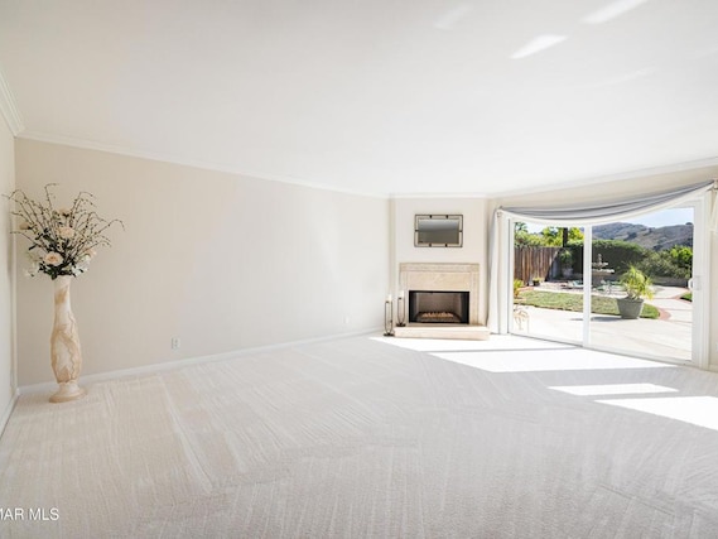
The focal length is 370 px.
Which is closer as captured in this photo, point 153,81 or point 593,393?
point 153,81

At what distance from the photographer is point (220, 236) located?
461 cm

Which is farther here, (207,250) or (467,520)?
(207,250)

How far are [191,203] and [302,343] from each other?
2397 millimetres

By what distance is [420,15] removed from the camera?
1.75m

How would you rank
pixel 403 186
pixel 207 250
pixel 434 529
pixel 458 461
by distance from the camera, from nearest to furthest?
pixel 434 529 < pixel 458 461 < pixel 207 250 < pixel 403 186

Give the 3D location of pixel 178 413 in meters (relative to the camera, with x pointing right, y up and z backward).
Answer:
(-1.48, -1.18, -3.07)

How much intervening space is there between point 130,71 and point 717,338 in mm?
6170

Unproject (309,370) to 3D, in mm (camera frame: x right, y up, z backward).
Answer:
(-555, -1152, -4215)

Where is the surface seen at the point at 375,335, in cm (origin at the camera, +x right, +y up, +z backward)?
(28, -109, -607)

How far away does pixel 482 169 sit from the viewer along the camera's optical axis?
15.3 feet

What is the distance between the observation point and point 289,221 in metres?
5.27

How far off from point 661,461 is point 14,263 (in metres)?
5.21

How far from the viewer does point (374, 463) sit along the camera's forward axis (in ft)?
7.46

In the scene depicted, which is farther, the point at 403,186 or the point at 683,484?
the point at 403,186

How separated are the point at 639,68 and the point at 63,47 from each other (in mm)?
3347

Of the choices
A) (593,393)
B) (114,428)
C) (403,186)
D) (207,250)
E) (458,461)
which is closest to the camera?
(458,461)

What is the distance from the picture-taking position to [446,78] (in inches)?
92.2

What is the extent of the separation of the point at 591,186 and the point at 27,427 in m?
6.64

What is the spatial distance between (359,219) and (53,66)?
4.26 meters

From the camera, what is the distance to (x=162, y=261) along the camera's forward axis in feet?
13.8

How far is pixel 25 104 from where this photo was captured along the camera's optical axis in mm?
2902

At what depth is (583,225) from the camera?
5.23 metres
